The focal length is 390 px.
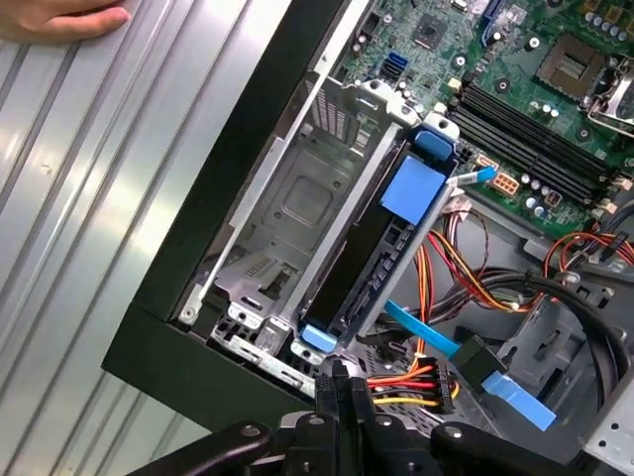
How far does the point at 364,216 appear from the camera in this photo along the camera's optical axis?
188 millimetres

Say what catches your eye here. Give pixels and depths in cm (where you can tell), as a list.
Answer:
- disk [367, 273]: 19.0 cm
- wire plug [421, 385]

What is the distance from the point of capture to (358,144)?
0.986ft

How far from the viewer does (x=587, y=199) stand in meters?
0.31

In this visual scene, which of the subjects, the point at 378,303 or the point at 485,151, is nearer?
the point at 378,303

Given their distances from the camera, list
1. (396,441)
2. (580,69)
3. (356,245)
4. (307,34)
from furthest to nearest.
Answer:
(580,69) > (356,245) > (307,34) > (396,441)

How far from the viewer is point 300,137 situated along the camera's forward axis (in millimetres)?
334

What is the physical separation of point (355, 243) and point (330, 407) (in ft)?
0.29

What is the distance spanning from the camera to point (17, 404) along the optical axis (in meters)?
0.38

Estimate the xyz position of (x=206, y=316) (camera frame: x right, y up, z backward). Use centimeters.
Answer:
(-5.1, -3.4, -18.0)

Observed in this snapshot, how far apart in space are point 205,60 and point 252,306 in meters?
0.25

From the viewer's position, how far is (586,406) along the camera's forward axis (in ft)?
0.77

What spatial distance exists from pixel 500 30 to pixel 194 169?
0.28 meters

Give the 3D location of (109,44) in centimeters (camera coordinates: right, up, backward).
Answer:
(-18.3, 17.5, -34.0)

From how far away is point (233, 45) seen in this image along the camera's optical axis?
33.8 cm

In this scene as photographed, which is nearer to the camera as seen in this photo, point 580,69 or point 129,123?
point 580,69

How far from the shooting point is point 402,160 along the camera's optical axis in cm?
18.3

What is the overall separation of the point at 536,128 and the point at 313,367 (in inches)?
10.13
